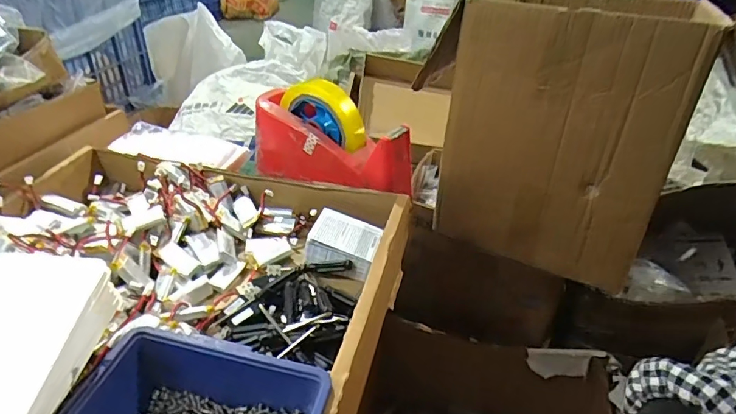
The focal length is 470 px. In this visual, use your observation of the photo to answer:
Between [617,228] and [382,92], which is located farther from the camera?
[382,92]

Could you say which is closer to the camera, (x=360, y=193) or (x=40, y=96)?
(x=360, y=193)

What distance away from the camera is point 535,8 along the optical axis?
53.5cm

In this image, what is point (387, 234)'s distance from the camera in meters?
0.417

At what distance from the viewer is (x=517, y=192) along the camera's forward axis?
0.635 metres

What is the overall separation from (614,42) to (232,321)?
478 mm

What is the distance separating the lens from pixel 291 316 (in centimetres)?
39.1

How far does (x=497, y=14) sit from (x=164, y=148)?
0.430m

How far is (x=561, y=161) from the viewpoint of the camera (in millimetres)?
598

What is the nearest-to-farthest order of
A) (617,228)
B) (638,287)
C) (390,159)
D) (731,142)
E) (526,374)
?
(390,159) < (617,228) < (638,287) < (526,374) < (731,142)

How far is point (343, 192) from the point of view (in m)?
0.488

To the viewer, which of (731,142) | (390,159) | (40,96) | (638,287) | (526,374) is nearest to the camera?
(390,159)

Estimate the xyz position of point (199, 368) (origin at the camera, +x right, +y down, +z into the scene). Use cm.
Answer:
(-11.2, 10.7, 31.4)

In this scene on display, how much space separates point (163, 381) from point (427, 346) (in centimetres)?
64.1

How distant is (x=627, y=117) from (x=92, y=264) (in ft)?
1.785

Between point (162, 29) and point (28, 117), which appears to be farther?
point (162, 29)

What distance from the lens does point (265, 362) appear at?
0.985 ft

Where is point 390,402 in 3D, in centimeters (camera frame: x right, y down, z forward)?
(5.2, 44.0, 106.9)

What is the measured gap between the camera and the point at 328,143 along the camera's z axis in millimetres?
502

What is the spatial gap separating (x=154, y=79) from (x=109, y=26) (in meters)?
0.283

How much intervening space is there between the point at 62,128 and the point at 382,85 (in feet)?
2.890

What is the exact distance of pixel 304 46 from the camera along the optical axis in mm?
1632

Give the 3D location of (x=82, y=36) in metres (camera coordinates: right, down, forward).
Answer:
(-0.837, -0.498, 1.388)
